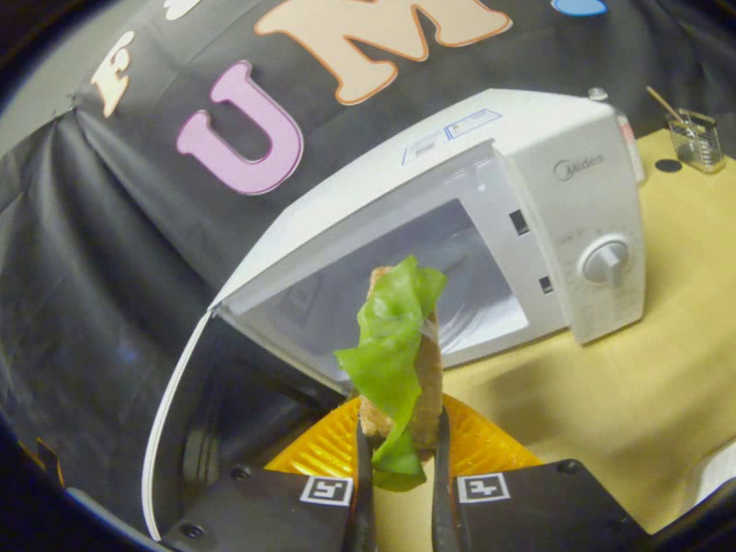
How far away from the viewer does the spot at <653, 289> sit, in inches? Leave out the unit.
9

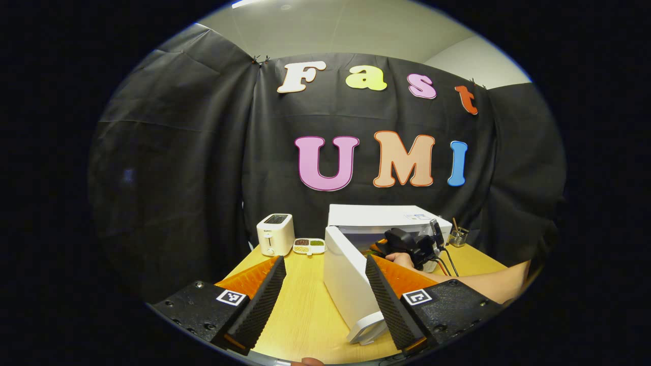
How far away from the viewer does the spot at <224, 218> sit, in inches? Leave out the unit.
27

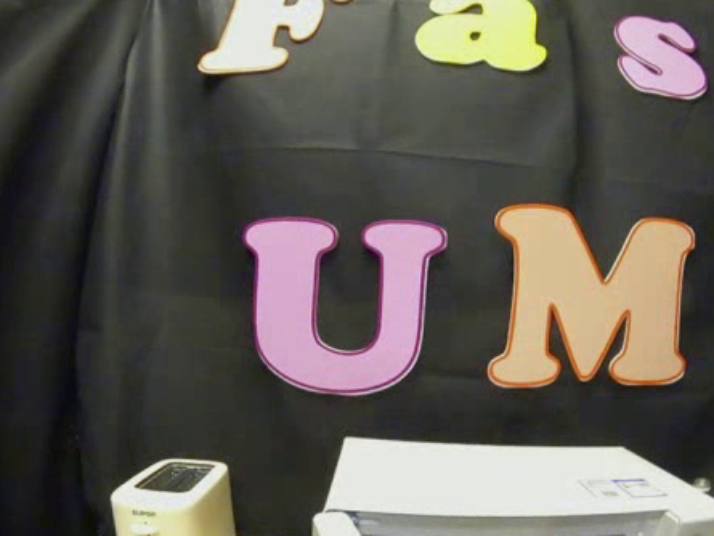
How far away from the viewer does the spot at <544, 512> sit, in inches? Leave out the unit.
16

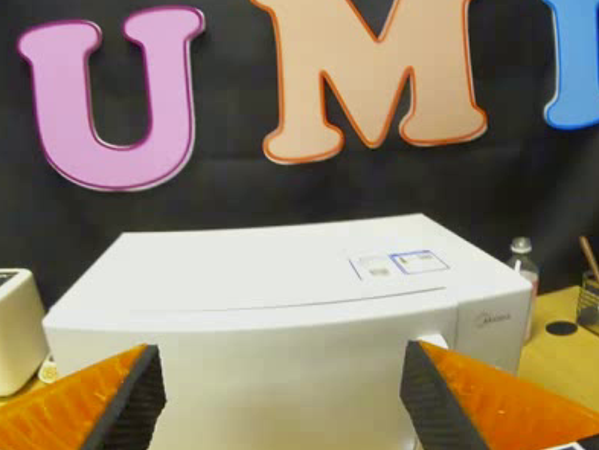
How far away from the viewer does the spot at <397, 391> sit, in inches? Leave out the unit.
16

